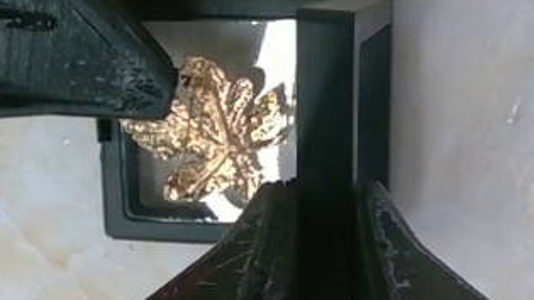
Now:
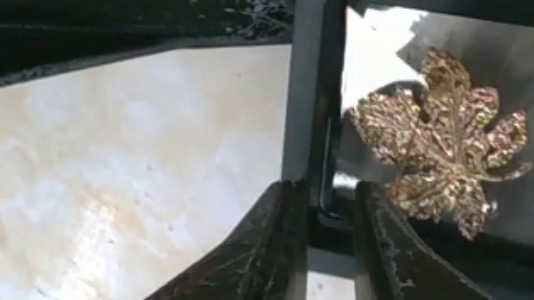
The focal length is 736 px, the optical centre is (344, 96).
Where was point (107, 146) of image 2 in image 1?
out of view
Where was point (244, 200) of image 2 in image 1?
[57, 177]
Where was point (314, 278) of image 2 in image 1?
[125, 240]
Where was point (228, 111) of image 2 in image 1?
hidden
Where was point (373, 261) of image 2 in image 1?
on the gripper
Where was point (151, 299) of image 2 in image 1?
on the gripper
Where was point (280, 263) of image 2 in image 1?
on the gripper
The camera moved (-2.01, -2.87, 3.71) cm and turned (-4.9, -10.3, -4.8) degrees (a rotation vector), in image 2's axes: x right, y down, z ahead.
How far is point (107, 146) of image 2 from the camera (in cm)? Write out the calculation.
In image 1: out of view, so can't triangulate
Estimated depth ≈ 20.8 cm
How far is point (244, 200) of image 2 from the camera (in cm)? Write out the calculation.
In image 1: (57, 177)
Lens distortion: small
With the camera's turn undone = (57, 177) rotated by (4.9, 10.3, 4.8) degrees = (199, 94)
Disparity in y = 94 - 200 = -106 px
Pixels from centre = 94 - 96 = -2 px
Depth = (focal length · move down - pixels from centre · move ahead) / disparity = (736 · (-2.87) - (-2) · 3.71) / (-106) = (-2112.32 - (-7.42)) / (-106) = -2104.9 / (-106) = 19.9 cm
